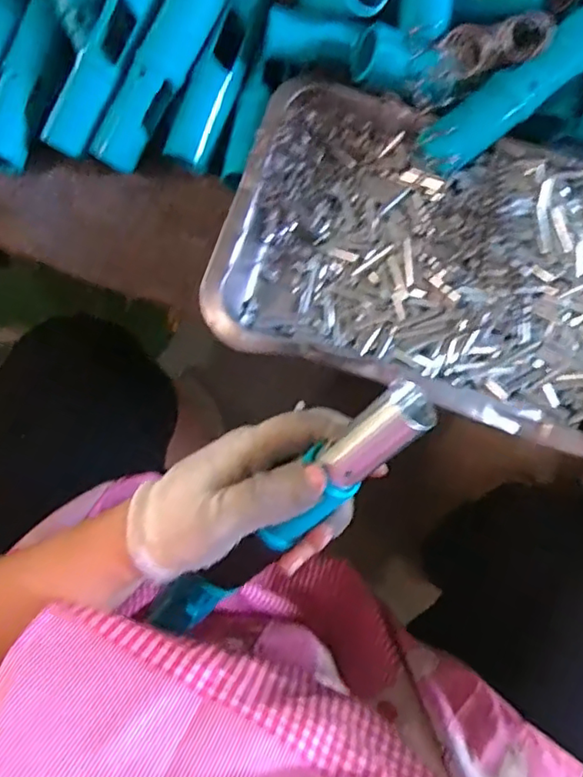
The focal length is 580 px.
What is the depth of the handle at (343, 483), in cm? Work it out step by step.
Edge pixels: (155, 628), (422, 393)
Physical span ≈ 18.3 cm
Span in pixels = √((422 − 155)² + (628 − 393)²) = 356 px
Depth = focal length × physical span / span in pixels = 580 × 18.3 / 356 = 29.8 cm
